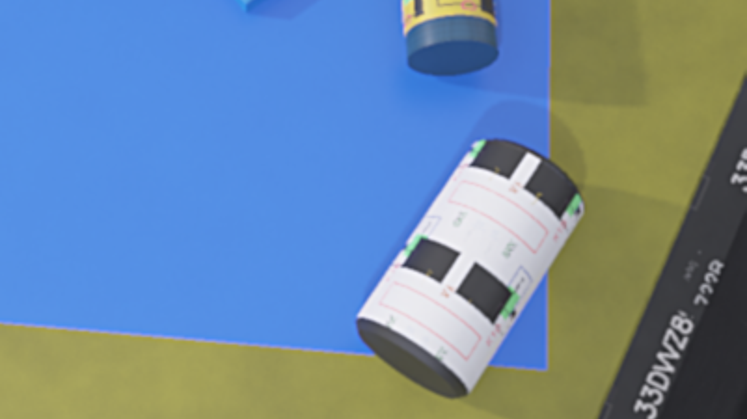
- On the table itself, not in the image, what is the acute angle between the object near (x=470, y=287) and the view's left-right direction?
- 57 deg
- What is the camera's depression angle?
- 73 deg
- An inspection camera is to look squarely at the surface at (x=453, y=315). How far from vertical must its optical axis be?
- 10 deg
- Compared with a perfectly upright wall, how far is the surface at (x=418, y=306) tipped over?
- 71 deg
